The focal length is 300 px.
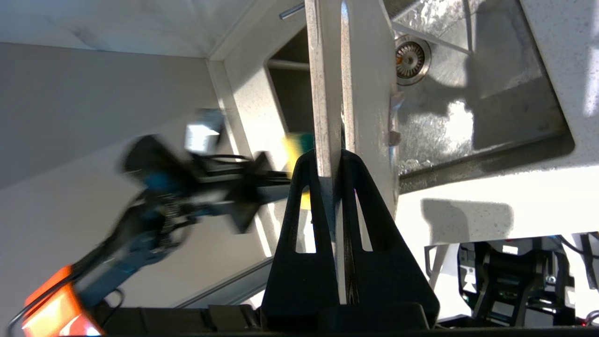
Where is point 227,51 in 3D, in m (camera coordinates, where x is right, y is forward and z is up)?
(-0.217, 0.887, 0.349)

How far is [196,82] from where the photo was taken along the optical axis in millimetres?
878

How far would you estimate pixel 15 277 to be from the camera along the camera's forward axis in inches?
20.52

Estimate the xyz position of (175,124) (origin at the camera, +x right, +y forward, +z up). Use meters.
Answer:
(-0.331, 0.796, 0.121)

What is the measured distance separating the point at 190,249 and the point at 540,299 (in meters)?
1.13

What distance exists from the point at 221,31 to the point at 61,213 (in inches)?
21.89

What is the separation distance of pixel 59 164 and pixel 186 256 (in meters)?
0.33

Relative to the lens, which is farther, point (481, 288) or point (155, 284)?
point (481, 288)

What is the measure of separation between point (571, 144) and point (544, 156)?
32 millimetres

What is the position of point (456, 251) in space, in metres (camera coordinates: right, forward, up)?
(0.591, 1.150, -0.309)

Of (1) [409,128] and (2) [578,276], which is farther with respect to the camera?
(2) [578,276]

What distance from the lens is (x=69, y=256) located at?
0.58 meters

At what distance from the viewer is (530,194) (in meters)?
0.41

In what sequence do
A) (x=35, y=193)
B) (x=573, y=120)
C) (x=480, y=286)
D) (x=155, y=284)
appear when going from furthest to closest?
(x=480, y=286), (x=155, y=284), (x=35, y=193), (x=573, y=120)

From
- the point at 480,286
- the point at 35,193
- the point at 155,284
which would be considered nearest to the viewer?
the point at 35,193

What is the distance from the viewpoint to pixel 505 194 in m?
0.43

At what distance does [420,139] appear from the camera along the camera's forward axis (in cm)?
73.6

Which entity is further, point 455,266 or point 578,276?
point 455,266

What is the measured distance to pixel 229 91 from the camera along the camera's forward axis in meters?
0.93

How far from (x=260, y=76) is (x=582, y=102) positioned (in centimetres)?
66.2

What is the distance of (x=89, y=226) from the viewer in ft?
2.00

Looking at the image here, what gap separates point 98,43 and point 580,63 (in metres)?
0.86

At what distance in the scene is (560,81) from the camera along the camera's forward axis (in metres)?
0.37
